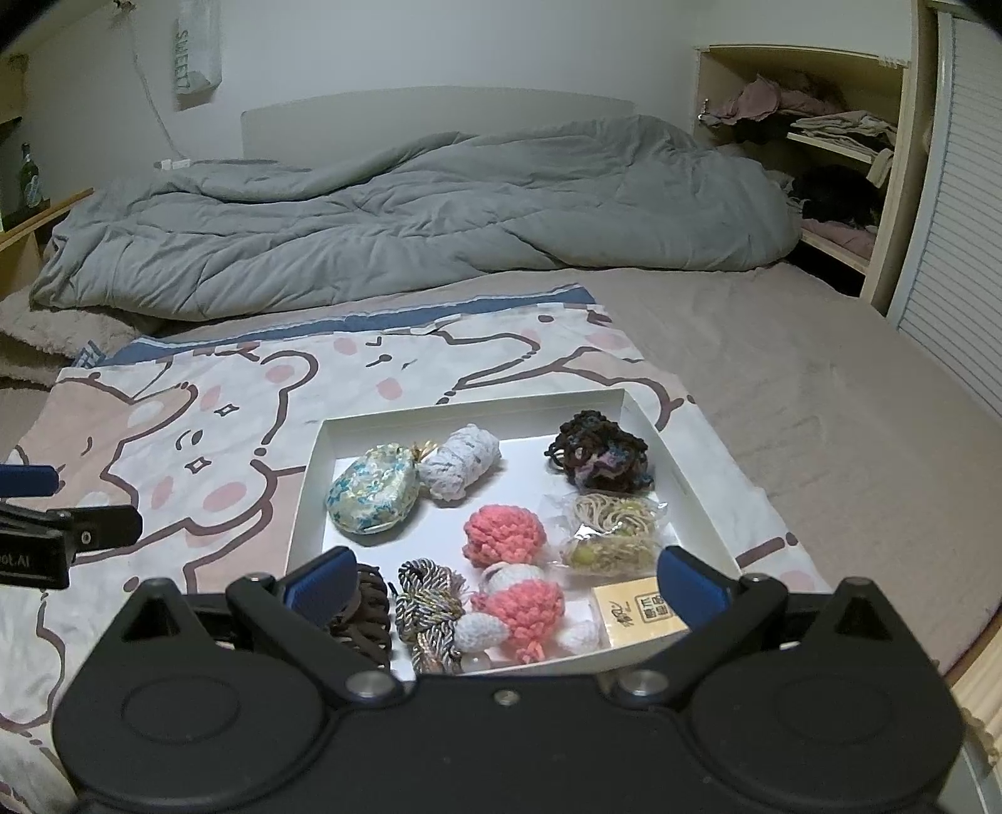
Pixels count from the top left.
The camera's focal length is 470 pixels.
[INFO] the yellow card/the white shallow box farther from lens: The white shallow box.
[INFO] the grey yarn ball aperture needed: 1.8 inches.
[INFO] length of the grey yarn ball: 3.1 inches.
[INFO] closer to viewer the rumpled grey duvet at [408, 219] vs the grey yarn ball: The grey yarn ball.
[INFO] the floral pouch depth from viewpoint: 15.3 inches.
